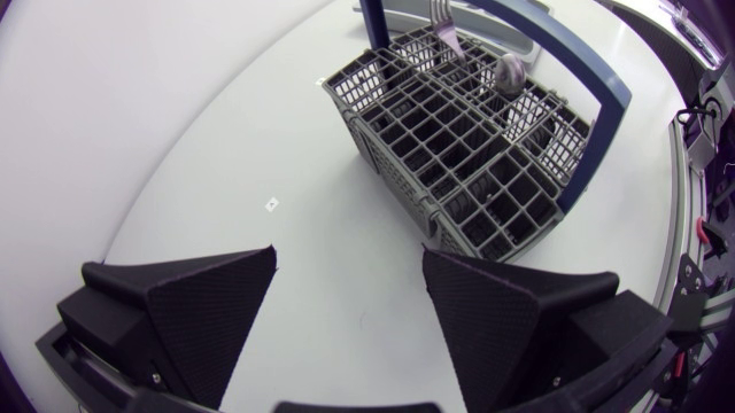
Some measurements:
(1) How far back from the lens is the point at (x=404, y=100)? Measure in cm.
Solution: 19.6 cm
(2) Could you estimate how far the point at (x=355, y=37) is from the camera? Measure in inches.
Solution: 18.7 in
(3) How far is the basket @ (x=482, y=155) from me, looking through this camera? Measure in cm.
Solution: 16.3 cm
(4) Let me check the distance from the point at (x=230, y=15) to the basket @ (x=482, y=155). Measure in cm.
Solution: 61.1 cm
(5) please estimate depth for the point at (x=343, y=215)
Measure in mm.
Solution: 301 mm
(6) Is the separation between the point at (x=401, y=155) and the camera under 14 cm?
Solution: no
